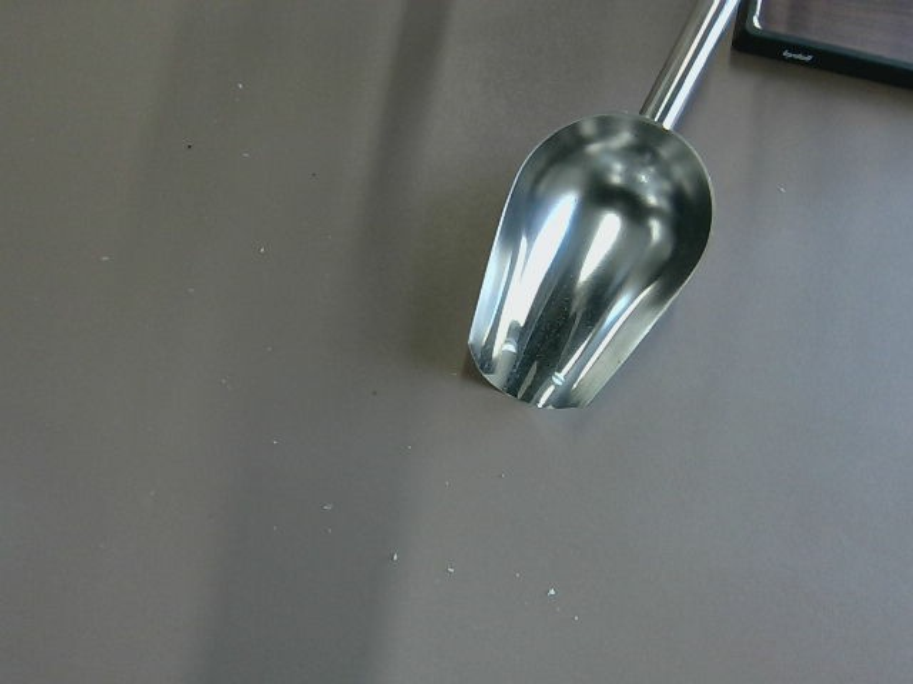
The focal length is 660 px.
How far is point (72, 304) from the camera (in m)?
0.35
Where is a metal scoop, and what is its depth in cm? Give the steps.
Location: (604, 231)
Edges: (523, 165), (709, 227)
Span in the image = √((709 − 523)² + (227 − 165)²) = 196 px
Physical span ≈ 9.4 cm
Distance = focal length × physical span / span in the image = 660 × 9.4 / 196 = 31.7 cm
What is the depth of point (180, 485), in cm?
34.4
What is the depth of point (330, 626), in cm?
33.7
